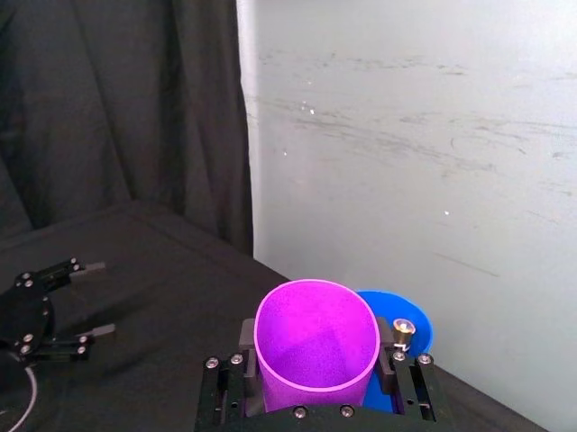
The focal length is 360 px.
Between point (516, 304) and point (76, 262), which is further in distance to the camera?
point (516, 304)

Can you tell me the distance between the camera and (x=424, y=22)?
550mm

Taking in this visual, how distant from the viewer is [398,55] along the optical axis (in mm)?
597

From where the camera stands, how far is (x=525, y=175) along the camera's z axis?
52.8cm

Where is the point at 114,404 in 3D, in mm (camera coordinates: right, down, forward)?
(-180, 196, 365)

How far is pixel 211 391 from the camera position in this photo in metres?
0.13

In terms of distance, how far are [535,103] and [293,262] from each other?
677mm

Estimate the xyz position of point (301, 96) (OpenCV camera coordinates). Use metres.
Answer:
(0.030, -0.262, 0.774)

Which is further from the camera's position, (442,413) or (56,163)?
(56,163)

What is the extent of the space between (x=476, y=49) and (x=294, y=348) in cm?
53.5

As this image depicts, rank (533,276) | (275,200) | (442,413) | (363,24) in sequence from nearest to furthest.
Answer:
1. (442,413)
2. (533,276)
3. (363,24)
4. (275,200)

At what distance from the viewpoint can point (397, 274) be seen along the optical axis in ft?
2.51

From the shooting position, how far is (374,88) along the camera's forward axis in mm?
648

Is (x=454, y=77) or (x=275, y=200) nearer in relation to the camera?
(x=454, y=77)

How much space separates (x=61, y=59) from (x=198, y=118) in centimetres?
28.5

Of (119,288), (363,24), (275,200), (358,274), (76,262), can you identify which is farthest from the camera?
(275,200)

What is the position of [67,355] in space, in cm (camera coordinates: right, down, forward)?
(-19.5, 12.4, 31.1)

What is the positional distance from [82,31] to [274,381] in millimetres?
739

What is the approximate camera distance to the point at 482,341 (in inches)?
26.57

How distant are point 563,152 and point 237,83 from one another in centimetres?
64.4

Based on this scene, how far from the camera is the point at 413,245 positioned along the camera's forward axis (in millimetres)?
709

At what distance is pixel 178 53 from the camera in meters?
0.75

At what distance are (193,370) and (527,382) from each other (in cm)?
60.9
